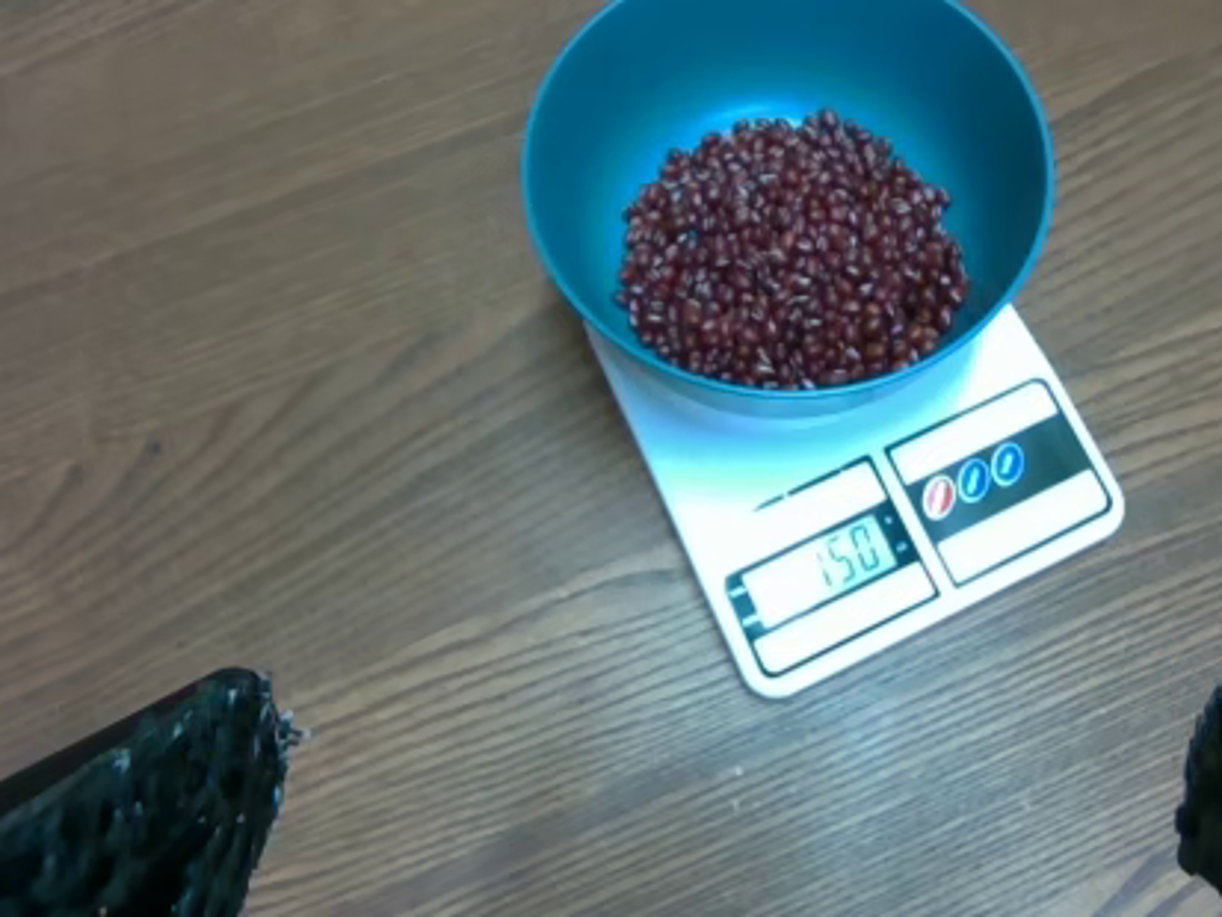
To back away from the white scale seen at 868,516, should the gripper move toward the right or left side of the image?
left
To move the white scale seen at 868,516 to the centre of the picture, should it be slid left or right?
left
